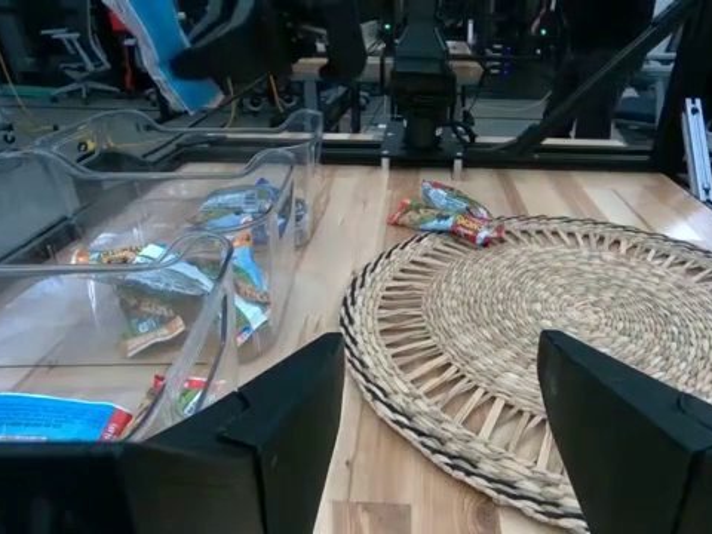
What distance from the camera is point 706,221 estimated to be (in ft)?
1.70

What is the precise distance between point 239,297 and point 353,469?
15.2 centimetres

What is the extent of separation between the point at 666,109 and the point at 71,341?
29.18 inches

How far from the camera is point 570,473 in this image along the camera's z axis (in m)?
0.09

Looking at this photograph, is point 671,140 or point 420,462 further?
point 671,140

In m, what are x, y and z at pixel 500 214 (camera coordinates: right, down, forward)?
(0.172, -0.062, 0.556)

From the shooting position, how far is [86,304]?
15.43 inches

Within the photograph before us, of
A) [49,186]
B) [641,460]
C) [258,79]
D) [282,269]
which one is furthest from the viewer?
[49,186]

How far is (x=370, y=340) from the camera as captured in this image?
1.152ft

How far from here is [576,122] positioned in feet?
2.47

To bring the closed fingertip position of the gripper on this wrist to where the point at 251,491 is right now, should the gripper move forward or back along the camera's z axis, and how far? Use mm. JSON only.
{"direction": "back", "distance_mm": 49}

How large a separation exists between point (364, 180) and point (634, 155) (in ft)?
1.34

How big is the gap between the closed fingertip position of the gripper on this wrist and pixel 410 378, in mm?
215

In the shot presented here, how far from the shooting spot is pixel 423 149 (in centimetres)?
71.3

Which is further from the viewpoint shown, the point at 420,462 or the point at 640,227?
the point at 640,227

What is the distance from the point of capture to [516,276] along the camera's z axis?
424 mm

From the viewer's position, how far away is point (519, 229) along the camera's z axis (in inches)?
19.72

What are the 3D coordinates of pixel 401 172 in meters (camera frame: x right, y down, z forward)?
(0.067, -0.136, 0.692)

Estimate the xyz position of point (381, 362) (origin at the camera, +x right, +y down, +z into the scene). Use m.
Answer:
(0.019, 0.066, 0.330)

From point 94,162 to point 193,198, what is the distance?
15.0 centimetres

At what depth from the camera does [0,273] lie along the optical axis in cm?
30.4

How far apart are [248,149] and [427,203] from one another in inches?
13.22

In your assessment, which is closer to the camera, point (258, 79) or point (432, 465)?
point (432, 465)

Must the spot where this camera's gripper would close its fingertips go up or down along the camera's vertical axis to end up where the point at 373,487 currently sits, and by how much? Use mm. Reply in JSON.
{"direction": "down", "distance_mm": 95}

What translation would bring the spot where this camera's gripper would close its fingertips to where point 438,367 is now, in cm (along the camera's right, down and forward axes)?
(3.6, 4.8, 21.6)

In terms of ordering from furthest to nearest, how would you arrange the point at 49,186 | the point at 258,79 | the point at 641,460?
the point at 49,186 > the point at 258,79 > the point at 641,460

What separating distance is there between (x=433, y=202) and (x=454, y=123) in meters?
0.21
